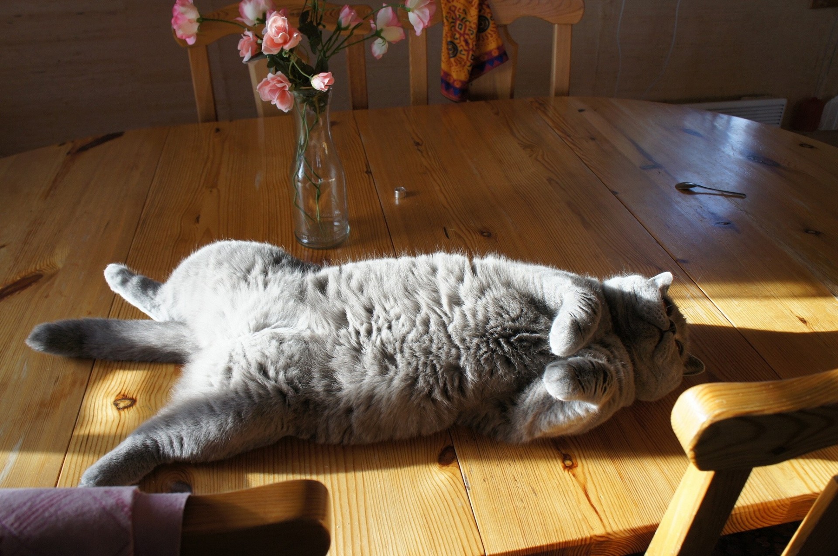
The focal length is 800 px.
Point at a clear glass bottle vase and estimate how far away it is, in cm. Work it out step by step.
Pixel: (317, 176)
Edge pixels: (309, 89), (323, 248)
Span in the image = sqrt((323 - 309)^2 + (248 - 89)^2) = 160 px
Actual span ≈ 21.1 cm
Depth = focal length * actual span / span in the image = 800 * 21.1 / 160 = 105.5 cm
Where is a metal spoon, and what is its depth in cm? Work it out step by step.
Pixel: (695, 185)
Edge pixels: (675, 184), (746, 195)
Span in the image = sqrt((746 - 675)^2 + (195 - 184)^2) = 72 px
Actual span ≈ 11.0 cm
Depth = focal length * actual span / span in the image = 800 * 11.0 / 72 = 122.2 cm
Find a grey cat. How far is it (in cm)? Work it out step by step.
Pixel: (374, 352)
Edge pixels: (32, 346), (685, 342)
Span in the image = sqrt((685 - 32)^2 + (346 - 342)^2) = 653 px
Actual span ≈ 70.9 cm
Depth = focal length * actual span / span in the image = 800 * 70.9 / 653 = 86.9 cm
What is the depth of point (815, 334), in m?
0.95
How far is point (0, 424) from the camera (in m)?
0.81
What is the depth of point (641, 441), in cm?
82.8
